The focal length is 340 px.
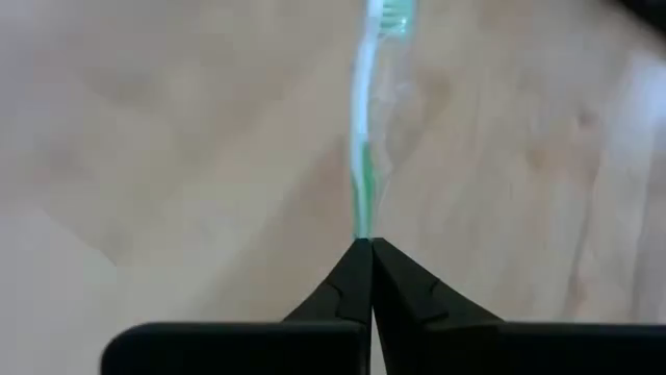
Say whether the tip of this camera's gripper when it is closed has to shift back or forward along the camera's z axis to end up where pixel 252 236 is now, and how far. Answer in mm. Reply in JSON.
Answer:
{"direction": "forward", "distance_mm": 73}

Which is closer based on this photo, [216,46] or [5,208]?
[5,208]

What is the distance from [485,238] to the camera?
22.3cm

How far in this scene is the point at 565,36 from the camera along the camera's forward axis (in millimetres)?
337

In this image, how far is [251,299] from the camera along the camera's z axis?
171 mm

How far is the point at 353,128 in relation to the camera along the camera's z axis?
0.23m

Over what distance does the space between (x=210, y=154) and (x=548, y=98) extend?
28.5 cm

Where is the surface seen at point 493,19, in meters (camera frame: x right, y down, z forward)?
(0.149, -0.162, 0.315)

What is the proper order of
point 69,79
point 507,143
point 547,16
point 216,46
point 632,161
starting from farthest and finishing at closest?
point 547,16
point 632,161
point 507,143
point 216,46
point 69,79

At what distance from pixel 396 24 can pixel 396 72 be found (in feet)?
0.17

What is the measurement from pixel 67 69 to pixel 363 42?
0.632ft

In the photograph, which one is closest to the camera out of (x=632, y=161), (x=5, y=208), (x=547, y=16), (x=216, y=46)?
(x=5, y=208)

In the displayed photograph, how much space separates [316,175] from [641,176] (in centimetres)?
29.0

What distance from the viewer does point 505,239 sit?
0.23 metres

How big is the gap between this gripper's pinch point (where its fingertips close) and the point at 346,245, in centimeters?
8.7

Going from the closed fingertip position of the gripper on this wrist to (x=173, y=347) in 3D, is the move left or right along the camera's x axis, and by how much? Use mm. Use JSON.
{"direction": "left", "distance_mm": 27}

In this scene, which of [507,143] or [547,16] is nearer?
[507,143]

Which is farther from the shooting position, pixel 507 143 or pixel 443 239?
pixel 507 143

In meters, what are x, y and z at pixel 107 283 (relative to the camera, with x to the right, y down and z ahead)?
(-0.107, 0.043, 0.156)

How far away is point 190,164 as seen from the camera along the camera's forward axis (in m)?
0.19

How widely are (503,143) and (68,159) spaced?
28.1 cm

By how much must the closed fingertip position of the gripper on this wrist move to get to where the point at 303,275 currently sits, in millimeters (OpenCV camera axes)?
(-28, 27, 73)

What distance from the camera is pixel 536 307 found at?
0.701ft

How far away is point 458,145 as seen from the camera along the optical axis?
0.25 meters

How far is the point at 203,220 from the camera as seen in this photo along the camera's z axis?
179 millimetres

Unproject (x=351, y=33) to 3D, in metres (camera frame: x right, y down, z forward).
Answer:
(0.012, -0.121, 0.258)
